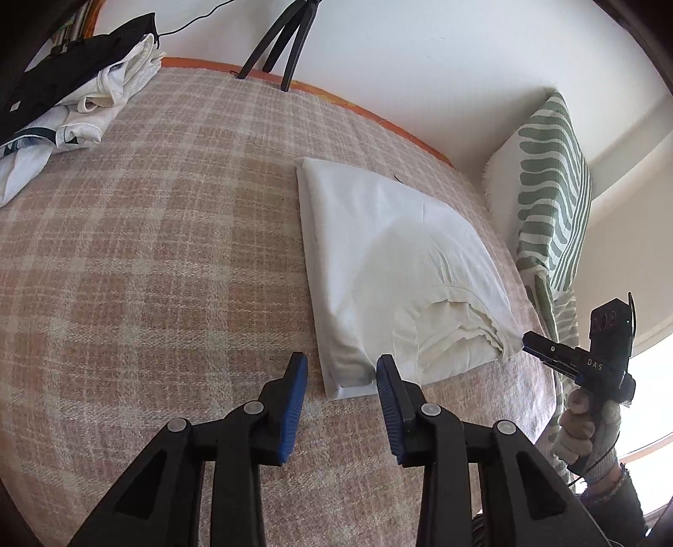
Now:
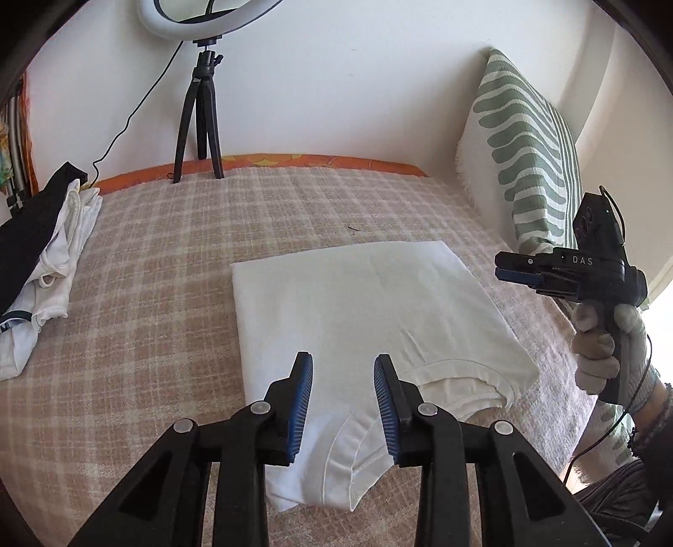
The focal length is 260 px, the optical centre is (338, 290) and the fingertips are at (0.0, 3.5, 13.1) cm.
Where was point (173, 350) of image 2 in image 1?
[216, 210]
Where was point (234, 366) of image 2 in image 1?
[283, 245]
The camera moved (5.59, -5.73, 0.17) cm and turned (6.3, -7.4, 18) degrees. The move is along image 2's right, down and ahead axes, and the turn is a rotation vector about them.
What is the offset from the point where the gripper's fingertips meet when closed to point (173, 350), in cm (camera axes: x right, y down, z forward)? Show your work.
Same point in image 1: (216, 210)
Lens distortion: too large to triangulate
Depth by eye ≈ 16.4 cm
Right of the camera ≈ -12.6 cm
Down from the camera ≈ 4.6 cm
From the fingertips = (right, down, depth) − fingertips = (-12.6, 4.6, 16.4) − (0.0, 3.5, 13.1) = (-12.6, 1.1, 3.3) cm
Between the fingers? no
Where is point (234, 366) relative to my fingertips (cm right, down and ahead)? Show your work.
Same point in image 1: (283, 245)
Lens distortion: too large to triangulate
Depth by eye ≈ 17.2 cm
Right of the camera ≈ -7.6 cm
Down from the camera ≈ 5.6 cm
From the fingertips = (right, down, depth) − fingertips = (-7.6, 5.6, 17.2) − (0.0, 3.5, 13.1) = (-7.6, 2.1, 4.1) cm
Between the fingers? no
